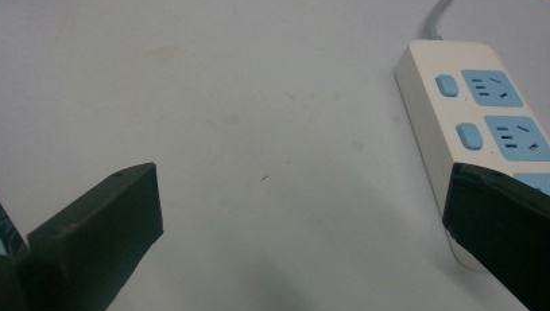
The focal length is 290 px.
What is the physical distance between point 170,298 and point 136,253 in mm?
86

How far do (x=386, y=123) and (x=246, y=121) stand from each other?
0.341 ft

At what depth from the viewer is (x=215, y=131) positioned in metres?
0.20

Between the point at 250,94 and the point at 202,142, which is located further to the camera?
the point at 250,94

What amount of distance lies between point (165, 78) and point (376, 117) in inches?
6.40

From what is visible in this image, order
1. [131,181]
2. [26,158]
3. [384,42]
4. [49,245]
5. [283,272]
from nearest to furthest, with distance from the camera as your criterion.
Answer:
[49,245] < [131,181] < [283,272] < [26,158] < [384,42]

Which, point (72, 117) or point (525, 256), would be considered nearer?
point (525, 256)

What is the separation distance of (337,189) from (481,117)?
0.10 m

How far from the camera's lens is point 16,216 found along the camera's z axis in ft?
0.53

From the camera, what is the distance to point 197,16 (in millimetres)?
262

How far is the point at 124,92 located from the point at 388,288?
0.21m

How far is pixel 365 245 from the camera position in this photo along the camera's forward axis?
0.556 feet

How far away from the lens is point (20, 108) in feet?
0.65

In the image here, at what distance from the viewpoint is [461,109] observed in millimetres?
191

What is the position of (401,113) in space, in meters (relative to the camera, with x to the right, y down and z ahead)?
(0.097, -0.032, 0.223)

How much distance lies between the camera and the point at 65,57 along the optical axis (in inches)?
8.82

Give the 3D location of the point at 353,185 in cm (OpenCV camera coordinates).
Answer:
(5.1, 1.9, 18.9)

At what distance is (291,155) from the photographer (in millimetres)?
197

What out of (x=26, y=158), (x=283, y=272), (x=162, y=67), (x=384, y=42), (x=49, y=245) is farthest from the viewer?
(x=384, y=42)

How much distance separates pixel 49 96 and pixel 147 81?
6.6 centimetres

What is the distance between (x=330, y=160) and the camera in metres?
0.20

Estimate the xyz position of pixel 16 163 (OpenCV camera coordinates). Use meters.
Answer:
(-0.157, 0.005, 0.177)
